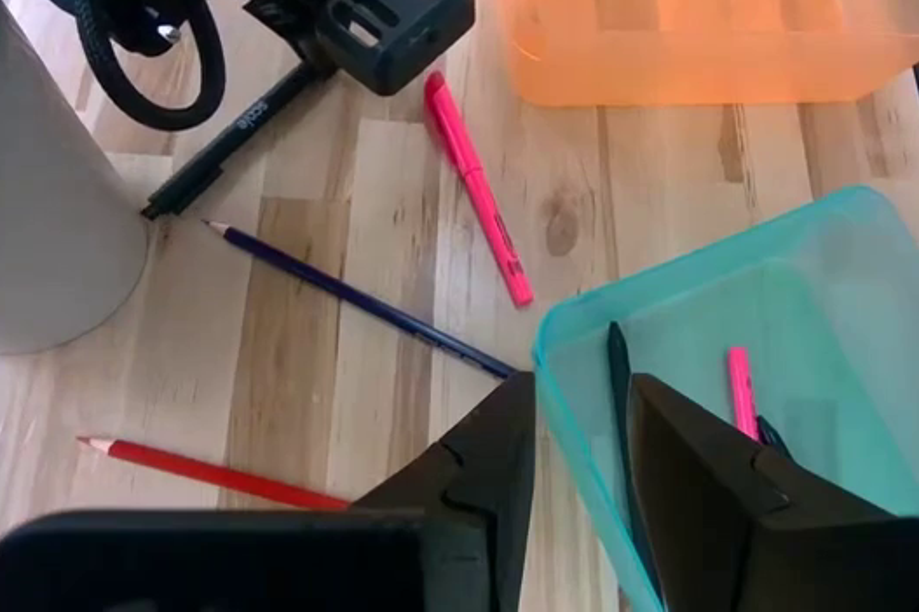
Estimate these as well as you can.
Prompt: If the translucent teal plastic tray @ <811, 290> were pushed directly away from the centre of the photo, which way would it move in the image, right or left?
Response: right

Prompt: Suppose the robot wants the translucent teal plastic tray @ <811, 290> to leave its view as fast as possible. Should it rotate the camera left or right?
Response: left

